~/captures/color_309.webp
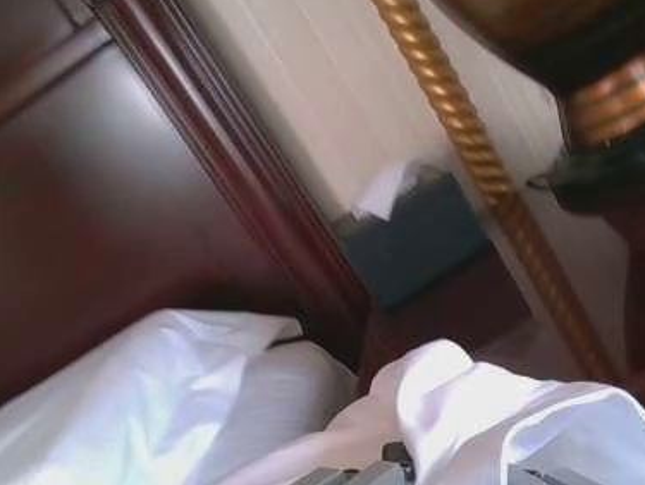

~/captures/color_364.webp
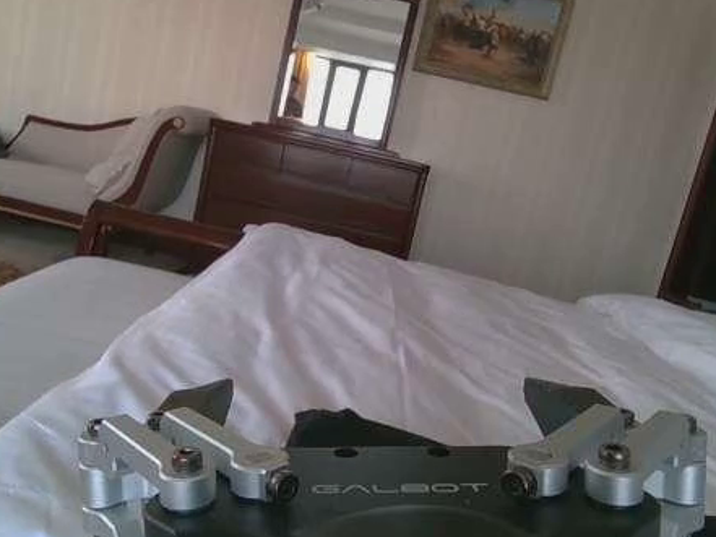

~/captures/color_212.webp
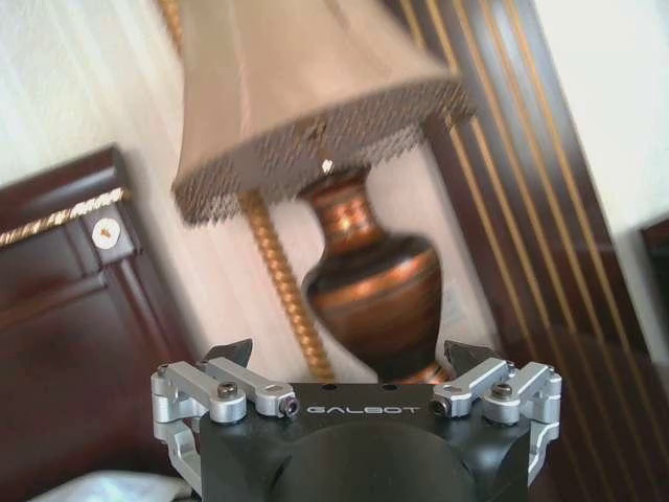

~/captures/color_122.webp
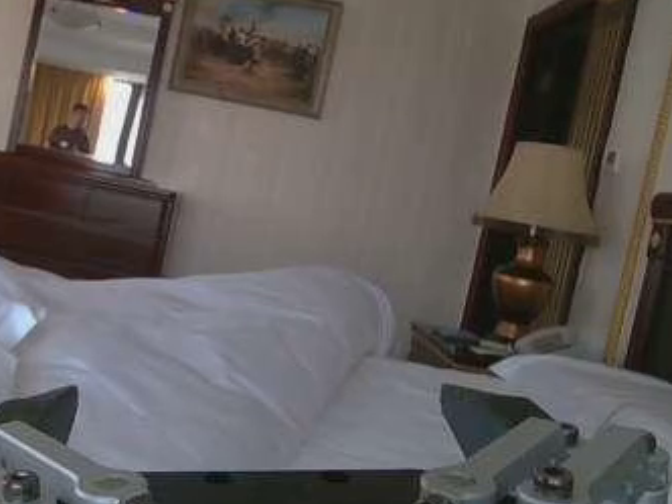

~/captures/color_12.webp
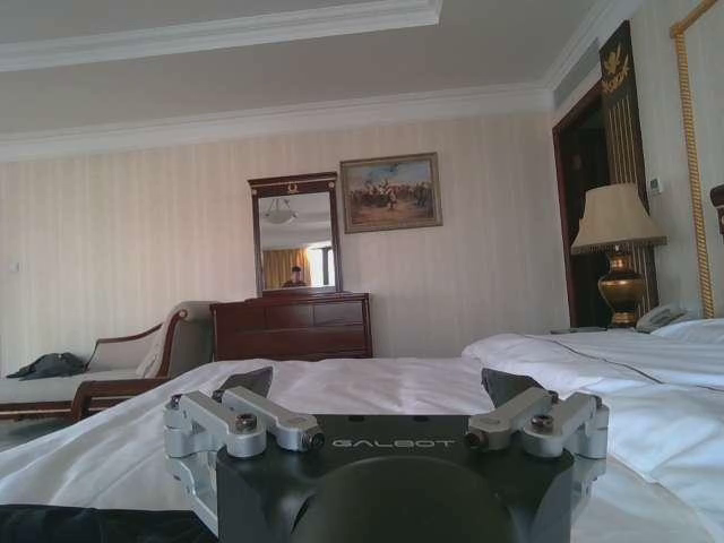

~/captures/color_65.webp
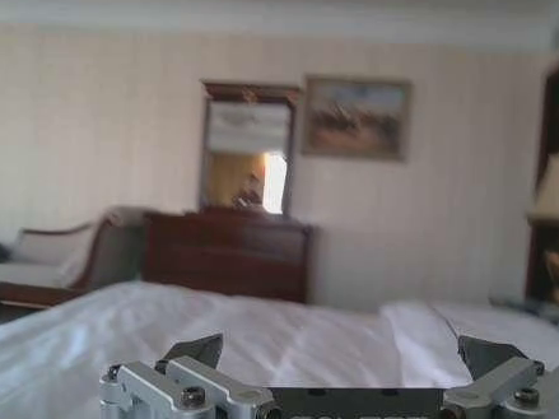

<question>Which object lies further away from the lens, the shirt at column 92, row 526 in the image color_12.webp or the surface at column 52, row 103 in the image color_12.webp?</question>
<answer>the surface at column 52, row 103 in the image color_12.webp</answer>
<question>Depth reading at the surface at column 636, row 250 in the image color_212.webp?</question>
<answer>approx. 102.1 centimetres</answer>
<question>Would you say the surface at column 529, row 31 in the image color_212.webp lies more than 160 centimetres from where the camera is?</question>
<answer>no</answer>
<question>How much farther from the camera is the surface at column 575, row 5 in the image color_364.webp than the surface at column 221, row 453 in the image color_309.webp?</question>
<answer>293.1 centimetres</answer>
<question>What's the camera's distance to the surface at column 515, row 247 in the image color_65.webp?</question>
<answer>approx. 350.7 centimetres</answer>
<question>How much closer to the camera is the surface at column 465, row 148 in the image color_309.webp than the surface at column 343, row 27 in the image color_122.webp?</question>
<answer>330.6 centimetres</answer>
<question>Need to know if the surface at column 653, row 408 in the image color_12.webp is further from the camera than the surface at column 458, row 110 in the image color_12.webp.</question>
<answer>no</answer>
